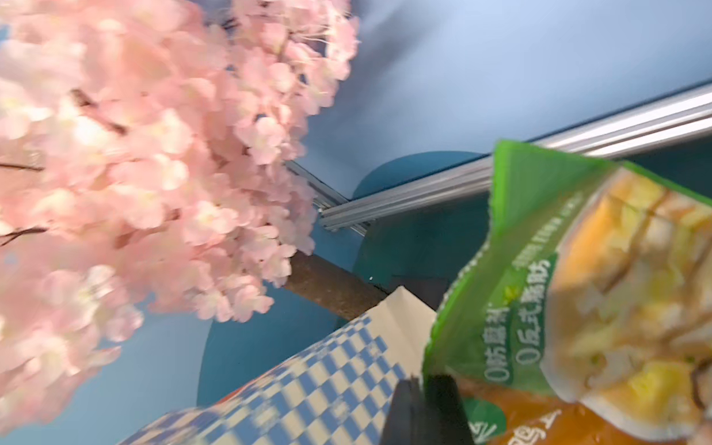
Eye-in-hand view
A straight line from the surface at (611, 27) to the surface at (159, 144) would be 15.6 inches long.
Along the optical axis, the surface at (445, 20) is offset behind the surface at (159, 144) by 2.8 inches.
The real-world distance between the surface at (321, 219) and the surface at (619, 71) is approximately 23.1 inches.
